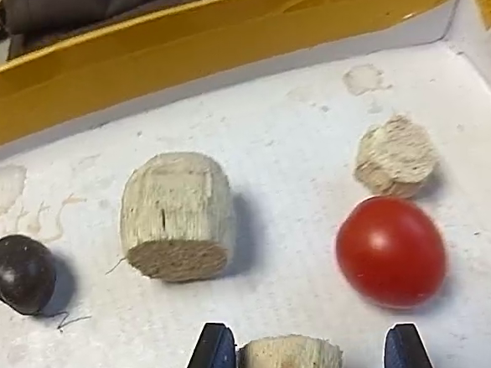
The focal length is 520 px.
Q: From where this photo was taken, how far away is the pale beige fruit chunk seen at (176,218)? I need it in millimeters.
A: ~132 millimeters
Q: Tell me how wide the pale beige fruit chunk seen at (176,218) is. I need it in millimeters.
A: ~32 millimeters
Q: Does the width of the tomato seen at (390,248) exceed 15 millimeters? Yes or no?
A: yes
